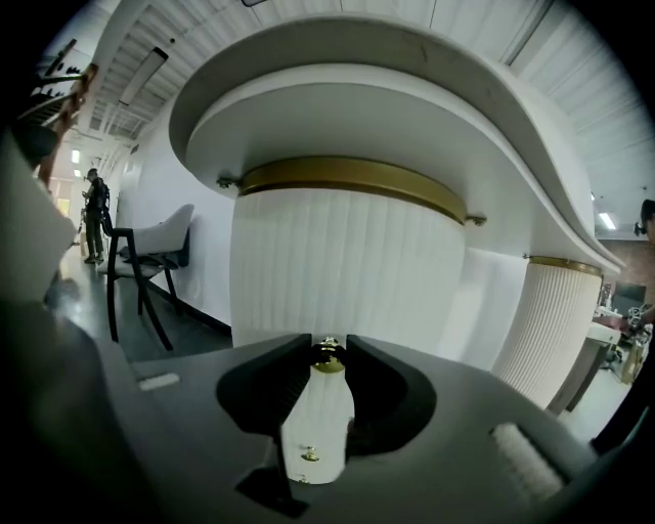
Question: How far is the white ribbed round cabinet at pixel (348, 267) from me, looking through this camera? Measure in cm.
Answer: About 10.1 cm from the camera.

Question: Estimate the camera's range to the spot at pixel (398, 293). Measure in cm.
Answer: 10.4 cm, roughly.

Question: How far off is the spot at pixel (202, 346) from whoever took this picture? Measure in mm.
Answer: Somewhere near 631 mm.

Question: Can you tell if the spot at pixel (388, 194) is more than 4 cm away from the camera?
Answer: Yes.

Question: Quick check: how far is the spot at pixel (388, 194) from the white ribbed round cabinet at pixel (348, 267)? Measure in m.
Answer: My estimate is 0.056 m.

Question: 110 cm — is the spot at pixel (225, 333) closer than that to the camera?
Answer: Yes.

